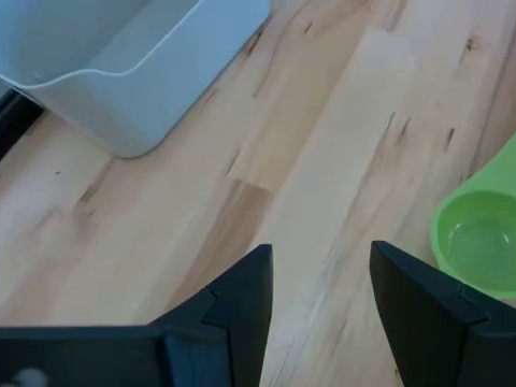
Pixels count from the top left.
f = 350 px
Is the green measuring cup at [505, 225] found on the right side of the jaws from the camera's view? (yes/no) Yes
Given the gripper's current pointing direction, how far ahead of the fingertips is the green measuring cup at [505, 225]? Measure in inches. 2.2
